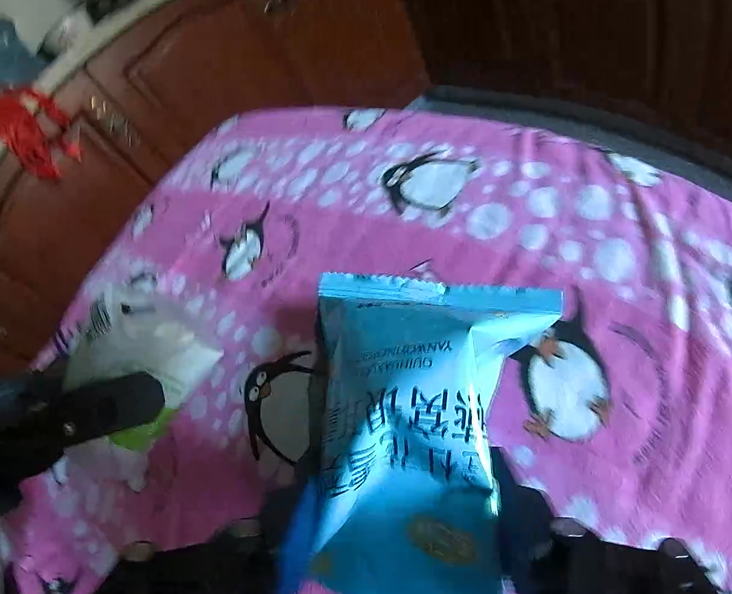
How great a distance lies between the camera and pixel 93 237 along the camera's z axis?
0.576 meters

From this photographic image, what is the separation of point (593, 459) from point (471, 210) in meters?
0.115

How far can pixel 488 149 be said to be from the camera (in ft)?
0.595

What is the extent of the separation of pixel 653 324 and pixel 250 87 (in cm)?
85.9

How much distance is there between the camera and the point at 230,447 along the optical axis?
0.478 feet

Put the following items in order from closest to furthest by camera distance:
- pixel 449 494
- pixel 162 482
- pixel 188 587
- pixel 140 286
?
pixel 188 587 < pixel 449 494 < pixel 162 482 < pixel 140 286

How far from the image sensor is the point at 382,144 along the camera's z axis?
0.708 ft

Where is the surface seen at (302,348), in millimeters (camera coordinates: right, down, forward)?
(-27, 22, 157)

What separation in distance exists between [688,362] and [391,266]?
125 mm

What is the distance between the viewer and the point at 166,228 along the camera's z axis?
0.910 feet

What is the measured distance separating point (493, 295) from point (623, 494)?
77 mm

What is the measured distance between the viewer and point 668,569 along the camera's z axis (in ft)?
0.136

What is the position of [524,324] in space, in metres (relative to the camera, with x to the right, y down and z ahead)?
(0.046, 0.007, 0.102)

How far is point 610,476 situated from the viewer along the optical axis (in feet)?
0.284

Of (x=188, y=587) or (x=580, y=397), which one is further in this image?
(x=580, y=397)

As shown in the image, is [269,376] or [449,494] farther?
[269,376]

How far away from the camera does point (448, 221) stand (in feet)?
0.536

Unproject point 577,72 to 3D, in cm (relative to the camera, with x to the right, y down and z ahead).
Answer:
(55.8, -67.0, 79.0)

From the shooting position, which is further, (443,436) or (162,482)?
(162,482)

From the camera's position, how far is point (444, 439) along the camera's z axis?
0.271ft

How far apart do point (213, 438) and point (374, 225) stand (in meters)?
0.125

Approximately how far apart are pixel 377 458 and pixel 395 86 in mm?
1195

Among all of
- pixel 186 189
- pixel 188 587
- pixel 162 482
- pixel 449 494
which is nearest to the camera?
pixel 188 587
